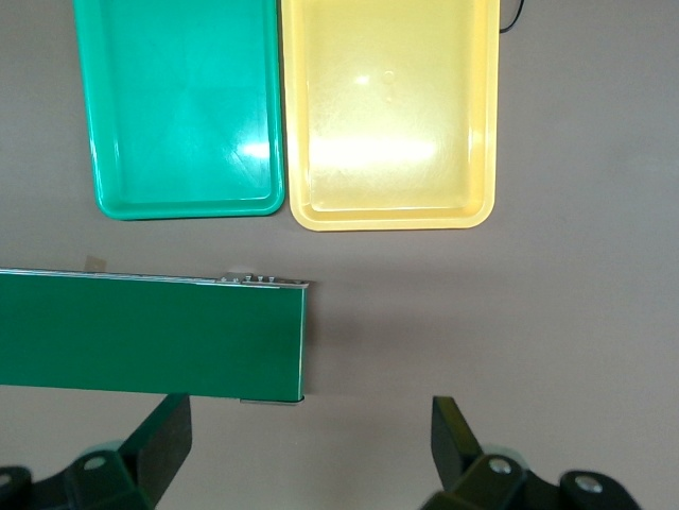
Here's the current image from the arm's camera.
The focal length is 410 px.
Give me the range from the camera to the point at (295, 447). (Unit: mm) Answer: 613
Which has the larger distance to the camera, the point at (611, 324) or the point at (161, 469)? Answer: point at (611, 324)
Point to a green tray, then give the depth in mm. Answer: (181, 105), 546 mm
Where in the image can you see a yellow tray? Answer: (387, 105)
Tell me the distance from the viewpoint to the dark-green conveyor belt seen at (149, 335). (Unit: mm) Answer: 518
